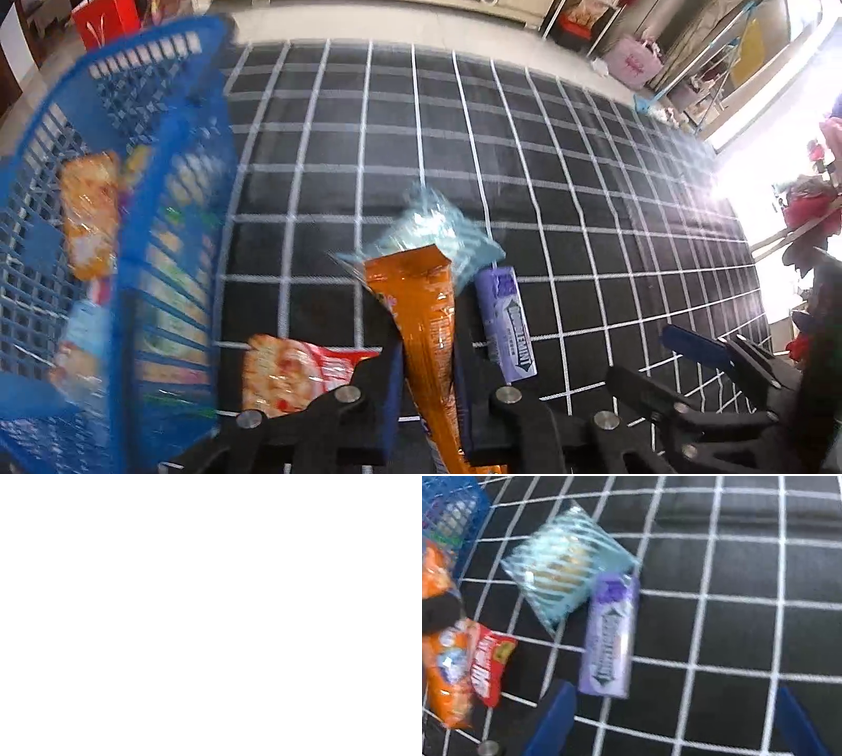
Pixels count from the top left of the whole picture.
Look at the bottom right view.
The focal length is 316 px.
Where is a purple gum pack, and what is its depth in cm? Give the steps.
Location: (609, 637)
Endpoints: (586, 632), (633, 637)
Apparent size = √((633 - 586)² + (637 - 632)²) = 47 px
True size ≈ 2.9 cm
Distance = focal length · true size / apparent size = 316 · 2.9 / 47 = 19.5 cm
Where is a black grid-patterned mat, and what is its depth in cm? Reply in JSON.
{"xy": [777, 560], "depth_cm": 20.1}
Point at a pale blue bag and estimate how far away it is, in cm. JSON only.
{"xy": [566, 564], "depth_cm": 19.9}
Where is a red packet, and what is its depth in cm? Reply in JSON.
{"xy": [488, 667], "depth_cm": 20.8}
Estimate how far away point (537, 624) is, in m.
0.223
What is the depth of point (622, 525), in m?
0.241
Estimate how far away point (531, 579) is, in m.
0.196
